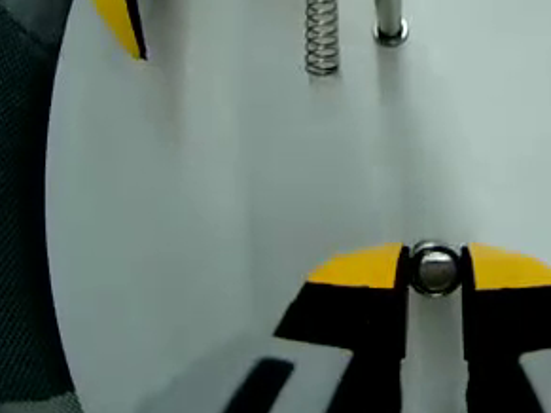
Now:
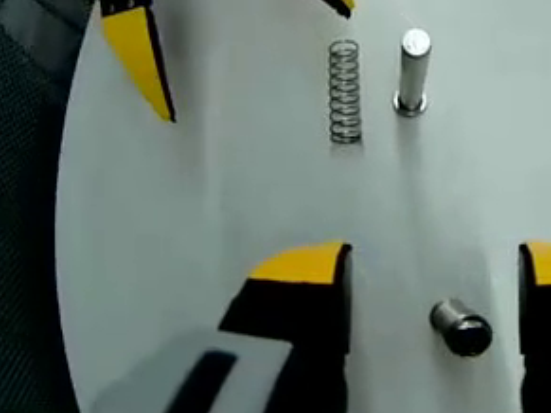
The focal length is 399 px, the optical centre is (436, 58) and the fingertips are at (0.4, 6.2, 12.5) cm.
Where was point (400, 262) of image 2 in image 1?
[381, 201]
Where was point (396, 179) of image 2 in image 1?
[376, 111]
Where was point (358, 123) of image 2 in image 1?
[335, 53]
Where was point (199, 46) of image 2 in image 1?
out of view
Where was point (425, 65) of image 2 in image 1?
out of view
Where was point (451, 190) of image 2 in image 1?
[434, 122]
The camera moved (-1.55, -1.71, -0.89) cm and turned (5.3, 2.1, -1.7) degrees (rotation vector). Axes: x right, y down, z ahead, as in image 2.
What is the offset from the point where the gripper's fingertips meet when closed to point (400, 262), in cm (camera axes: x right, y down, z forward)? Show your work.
Match in image 1: (381, 201)
Lens distortion: large, but it has little effect on this depth
Corrected for the turn = (381, 201) rotated by (-5.3, -2.1, 1.7) degrees = (359, 243)
Parallax in x = 359 - 400 = -41 px
Pixels from centre = 359 - 436 = -77 px
Depth = (focal length * move right - pixels from centre * move ahead) / parallax = (399 * (-1.55) - (-77) * (-0.89)) / (-41) = (-618.45 - 68.53) / (-41) = -686.98 / (-41) = 16.8 cm
Right of the camera ~ -1.7 cm
Down from the camera ~ 9.5 cm
Offset = (right, down, depth) - fingertips = (-1.7, 9.5, 16.8) - (0.4, 6.2, 12.5) = (-2.1, 3.3, 4.3) cm
Between the fingers? no
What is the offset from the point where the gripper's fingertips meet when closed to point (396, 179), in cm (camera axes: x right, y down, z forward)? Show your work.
Match in image 1: (376, 111)
Lens distortion: small
Corrected for the turn = (376, 111) rotated by (-5.3, -2.1, 1.7) degrees = (358, 148)
Parallax in x = 358 - 396 = -38 px
Pixels from centre = 358 - 436 = -78 px
Depth = (focal length * move right - pixels from centre * move ahead) / parallax = (399 * (-1.55) - (-78) * (-0.89)) / (-38) = (-618.45 - 69.42) / (-38) = -687.87 / (-38) = 18.1 cm
Right of the camera ~ -1.9 cm
Down from the camera ~ 5.7 cm
Offset = (right, down, depth) - fingertips = (-1.9, 5.7, 18.1) - (0.4, 6.2, 12.5) = (-2.3, -0.5, 5.6) cm
Between the fingers? no
